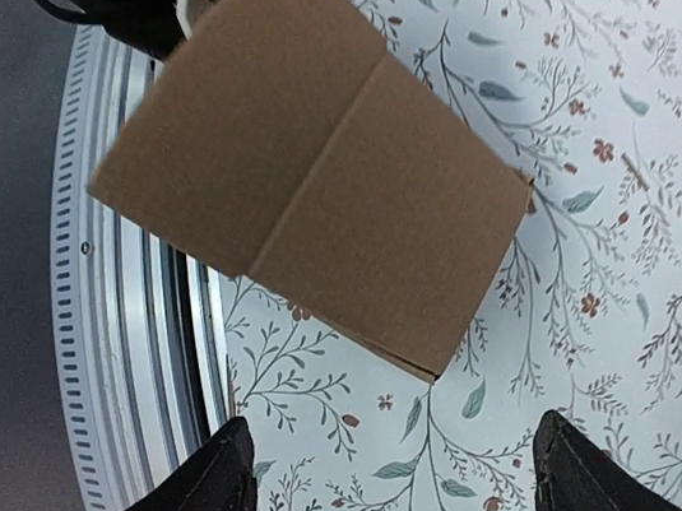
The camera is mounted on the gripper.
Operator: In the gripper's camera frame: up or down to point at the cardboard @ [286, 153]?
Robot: up
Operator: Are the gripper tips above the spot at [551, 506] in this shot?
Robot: yes
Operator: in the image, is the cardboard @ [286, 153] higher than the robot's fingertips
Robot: yes
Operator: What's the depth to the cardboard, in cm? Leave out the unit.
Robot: 13.8
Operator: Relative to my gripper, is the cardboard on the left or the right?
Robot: left
